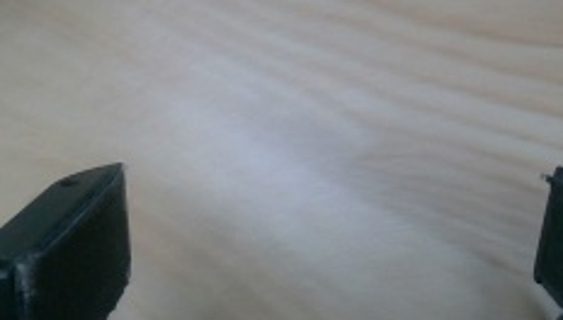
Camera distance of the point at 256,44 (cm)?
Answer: 16.2cm.
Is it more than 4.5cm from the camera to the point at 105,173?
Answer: Yes.
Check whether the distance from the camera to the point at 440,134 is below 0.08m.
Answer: No.
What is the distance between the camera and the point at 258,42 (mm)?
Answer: 162mm.
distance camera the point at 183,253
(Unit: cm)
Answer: 13.0cm.
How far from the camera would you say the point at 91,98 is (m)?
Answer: 0.161m.
